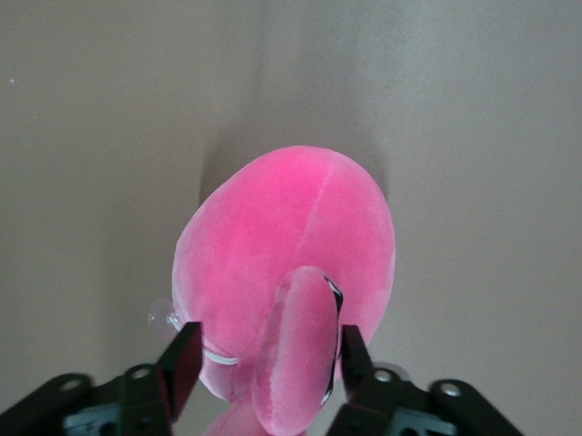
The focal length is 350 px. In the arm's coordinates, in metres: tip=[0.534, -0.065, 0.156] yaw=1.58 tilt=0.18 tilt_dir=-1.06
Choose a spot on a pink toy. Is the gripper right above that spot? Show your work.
Pink toy: at (296, 229)
Spot straight below the gripper: (271, 354)
Gap right in the image: about 0.010 m
Gap up in the image: about 0.056 m
Image right, in the arm's axes = (cos(yaw), sin(yaw)) = (cos(1.58), sin(1.58)) = (-0.009, 1.000)
Image up, in the arm's axes = (-sin(yaw), cos(yaw)) = (-1.000, -0.009)
Move = gap right * image right + gap up * image up = 0.010 * (-0.009, 1.000) + 0.056 * (-1.000, -0.009) = (-0.056, 0.009) m
Target = tip + move = (0.534, -0.065) + (-0.056, 0.009) = (0.478, -0.056) m
Length of the move = sqrt((-0.056)^2 + 0.009^2) = 0.057 m
Lined up (within 0.02 m)? 0.057 >= 0.02, so no
